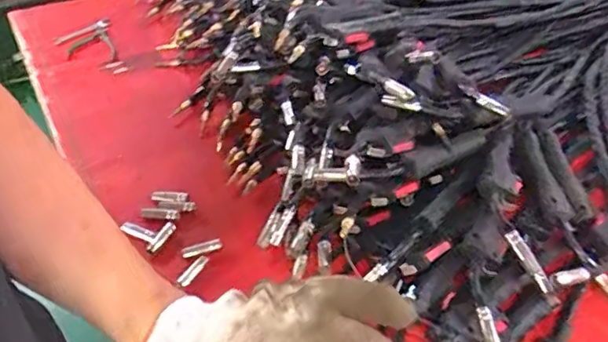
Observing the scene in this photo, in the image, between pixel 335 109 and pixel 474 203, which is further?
pixel 335 109

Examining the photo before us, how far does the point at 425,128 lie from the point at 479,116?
0.246 feet

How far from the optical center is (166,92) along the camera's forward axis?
108.2 centimetres

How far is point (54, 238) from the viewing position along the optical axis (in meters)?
0.411

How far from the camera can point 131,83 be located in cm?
110.5

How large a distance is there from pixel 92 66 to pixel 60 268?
79.3 centimetres

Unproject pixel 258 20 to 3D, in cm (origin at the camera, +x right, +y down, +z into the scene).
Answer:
(-7.4, -24.2, 92.8)

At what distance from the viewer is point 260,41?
0.930 m

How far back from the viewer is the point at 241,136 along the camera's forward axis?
0.929 meters

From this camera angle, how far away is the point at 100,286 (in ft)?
1.337

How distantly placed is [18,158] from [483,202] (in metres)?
0.514

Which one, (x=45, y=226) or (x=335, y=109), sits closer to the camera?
(x=45, y=226)

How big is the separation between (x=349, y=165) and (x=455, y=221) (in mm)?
158

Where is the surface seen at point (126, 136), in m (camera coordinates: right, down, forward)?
(-0.333, -0.065, 1.079)

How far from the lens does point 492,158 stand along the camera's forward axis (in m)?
0.761

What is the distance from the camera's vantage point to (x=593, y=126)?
0.897 metres

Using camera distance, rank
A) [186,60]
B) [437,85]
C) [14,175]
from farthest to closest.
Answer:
[186,60] > [437,85] > [14,175]

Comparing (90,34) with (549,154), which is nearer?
(549,154)

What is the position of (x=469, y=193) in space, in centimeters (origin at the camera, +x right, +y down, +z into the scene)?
(20.6, 2.8, 71.8)

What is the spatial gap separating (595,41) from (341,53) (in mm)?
602

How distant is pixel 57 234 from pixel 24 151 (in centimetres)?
6.4

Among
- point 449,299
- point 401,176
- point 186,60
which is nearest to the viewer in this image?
point 449,299

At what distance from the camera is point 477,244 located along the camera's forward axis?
2.264 ft
